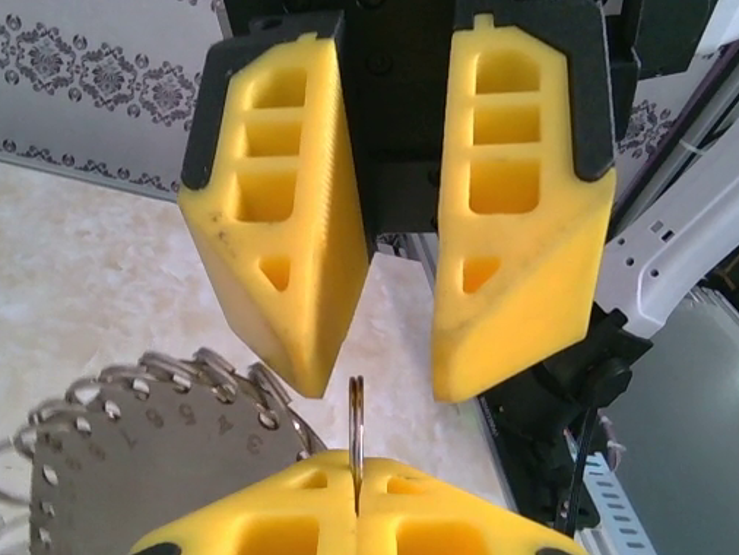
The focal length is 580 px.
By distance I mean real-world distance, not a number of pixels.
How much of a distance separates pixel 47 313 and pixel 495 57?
16.34 inches

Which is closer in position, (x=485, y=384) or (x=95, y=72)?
(x=485, y=384)

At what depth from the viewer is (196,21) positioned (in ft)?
1.854

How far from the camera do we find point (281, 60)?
109 mm

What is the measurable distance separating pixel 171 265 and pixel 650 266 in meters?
0.389

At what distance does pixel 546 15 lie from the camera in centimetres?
10.4

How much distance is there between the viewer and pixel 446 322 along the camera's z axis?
0.261 ft

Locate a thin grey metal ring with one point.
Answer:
(357, 425)

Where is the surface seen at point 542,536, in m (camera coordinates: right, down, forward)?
(0.020, 0.030, 0.068)

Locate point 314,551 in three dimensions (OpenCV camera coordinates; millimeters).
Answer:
(-7, 34, 71)

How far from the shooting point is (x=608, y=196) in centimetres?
8.5

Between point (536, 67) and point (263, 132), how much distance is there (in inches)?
1.92

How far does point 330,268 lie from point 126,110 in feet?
1.961

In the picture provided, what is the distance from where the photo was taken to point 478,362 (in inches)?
3.30

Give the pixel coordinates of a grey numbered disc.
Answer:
(116, 484)

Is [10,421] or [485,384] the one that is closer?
[485,384]

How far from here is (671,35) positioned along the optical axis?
0.664 ft

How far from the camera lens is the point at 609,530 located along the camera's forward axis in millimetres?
464

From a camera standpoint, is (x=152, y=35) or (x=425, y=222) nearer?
(x=425, y=222)
